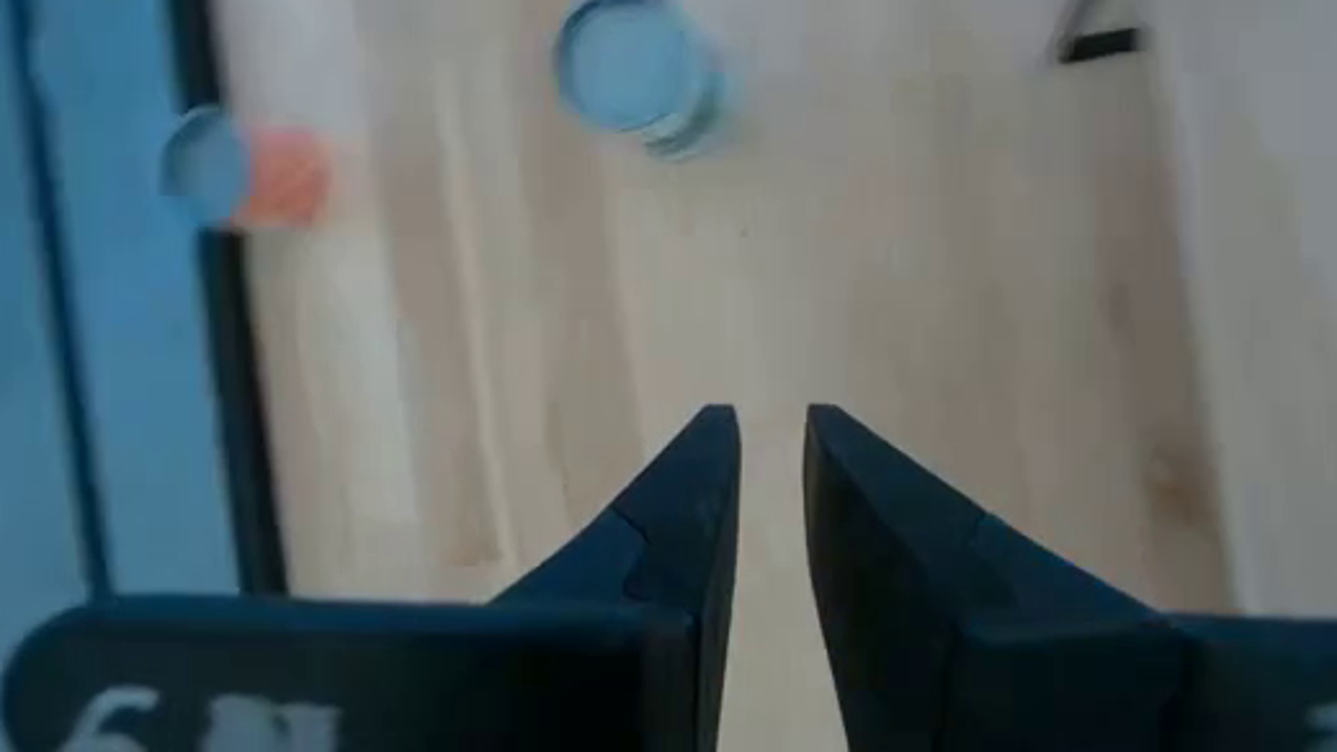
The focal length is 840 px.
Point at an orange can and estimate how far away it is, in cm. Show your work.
Pixel: (246, 171)
Endpoints: (232, 227), (257, 124)
Size in the image = √((257 − 232)² + (227 − 124)²) = 106 px
Physical size ≈ 5.9 cm
Depth = focal length × physical size ÷ size in the image = 840 × 5.9 ÷ 106 = 46.8 cm
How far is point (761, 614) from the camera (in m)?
0.43
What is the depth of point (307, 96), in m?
0.50
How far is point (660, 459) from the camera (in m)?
0.09
